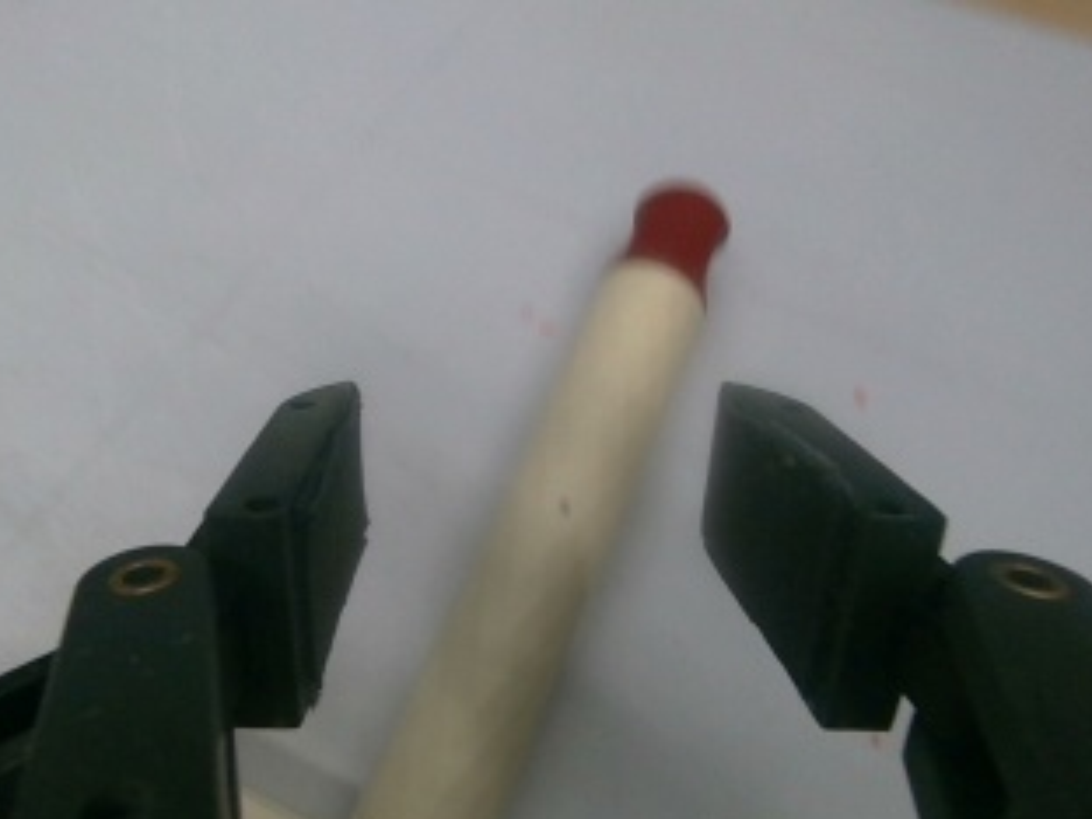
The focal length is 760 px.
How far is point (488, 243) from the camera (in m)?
0.19
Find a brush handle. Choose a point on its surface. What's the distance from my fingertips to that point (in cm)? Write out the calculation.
Where the fingertips would meet: at (534, 464), depth ≈ 11.2 cm
Brush handle: at (435, 792), depth ≈ 11.6 cm
Forward = object depth - fingertip depth = 11.6 - 11.2 = 0.4 cm
Right of the fingertips ≈ -1.5 cm
Down from the fingertips ≈ 5.1 cm
Distance = sqrt(forward^2 + right^2 + down^2) = sqrt(0.4^2 + (-1.5)^2 + 5.1^2) = 5.3 cm
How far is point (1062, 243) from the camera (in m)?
0.20
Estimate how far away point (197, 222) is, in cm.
18.4
